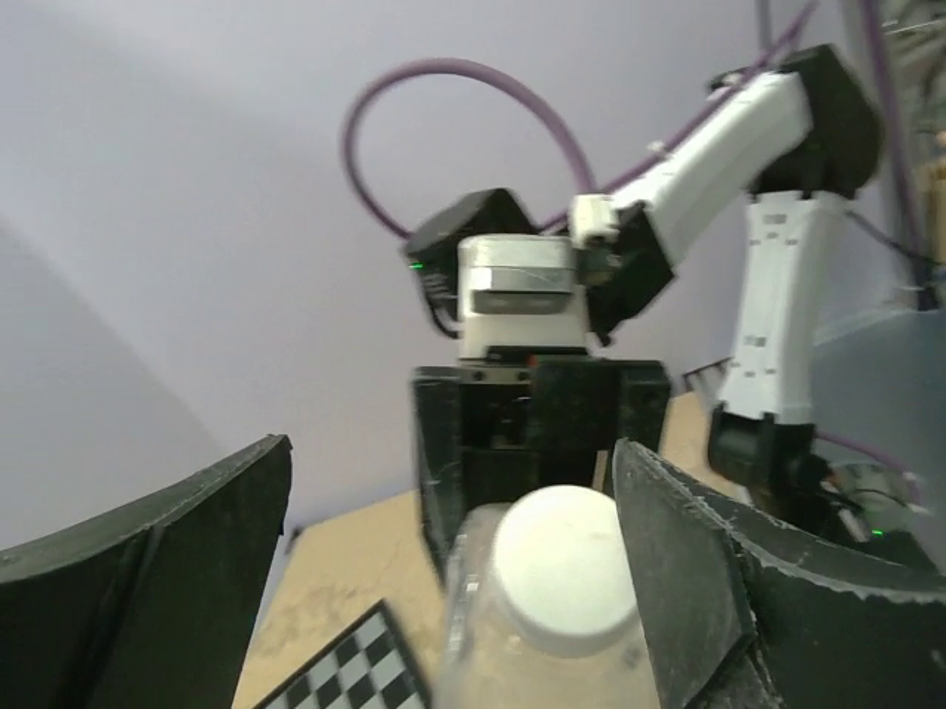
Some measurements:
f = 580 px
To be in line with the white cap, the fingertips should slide 2.7 cm to the right.
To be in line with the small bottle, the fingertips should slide 2.2 cm to the right.
